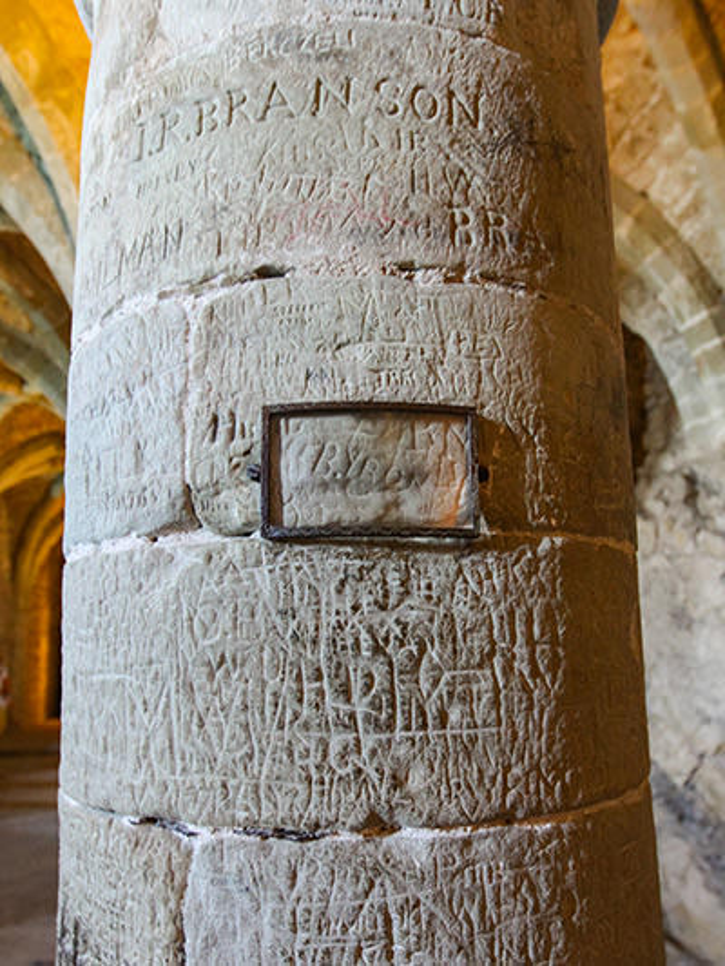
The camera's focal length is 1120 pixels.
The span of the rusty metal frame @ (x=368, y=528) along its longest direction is 29 centimeters.
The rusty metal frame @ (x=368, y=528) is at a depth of 152 centimeters.
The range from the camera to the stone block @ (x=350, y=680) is 150 centimeters.
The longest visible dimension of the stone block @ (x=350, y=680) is 77 centimeters.
